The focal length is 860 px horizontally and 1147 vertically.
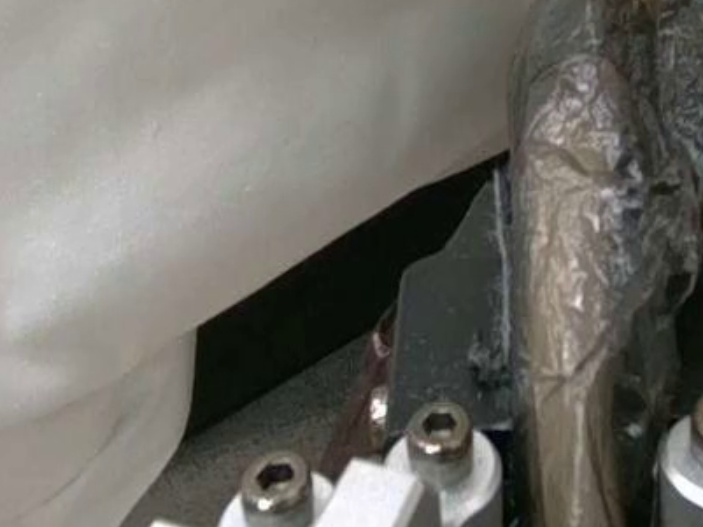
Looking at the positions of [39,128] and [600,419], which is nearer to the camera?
[600,419]

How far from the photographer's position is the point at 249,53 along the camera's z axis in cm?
17.7

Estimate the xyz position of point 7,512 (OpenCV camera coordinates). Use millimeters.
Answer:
(-81, 44, 222)

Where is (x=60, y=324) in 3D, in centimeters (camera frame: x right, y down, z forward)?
(-6.0, 0.9, 19.0)

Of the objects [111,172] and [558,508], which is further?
[111,172]

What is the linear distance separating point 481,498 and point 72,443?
0.497 ft

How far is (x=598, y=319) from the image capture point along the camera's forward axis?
99mm

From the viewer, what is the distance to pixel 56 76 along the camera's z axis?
16.3 centimetres

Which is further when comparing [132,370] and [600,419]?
[132,370]

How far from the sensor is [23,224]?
0.574 feet

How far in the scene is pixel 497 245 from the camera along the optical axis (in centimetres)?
12.5

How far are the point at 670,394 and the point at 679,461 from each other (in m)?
0.01

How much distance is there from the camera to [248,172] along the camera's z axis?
0.629 ft

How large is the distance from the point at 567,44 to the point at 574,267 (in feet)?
0.08

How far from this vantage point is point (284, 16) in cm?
17.5

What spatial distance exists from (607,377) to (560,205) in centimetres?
1.7

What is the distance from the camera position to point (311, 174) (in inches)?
7.90

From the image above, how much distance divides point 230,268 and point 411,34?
59 mm

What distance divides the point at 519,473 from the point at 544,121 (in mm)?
34

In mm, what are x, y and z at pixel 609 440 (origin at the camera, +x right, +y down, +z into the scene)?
(30, 16, 98)

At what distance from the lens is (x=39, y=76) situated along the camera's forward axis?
16.2cm
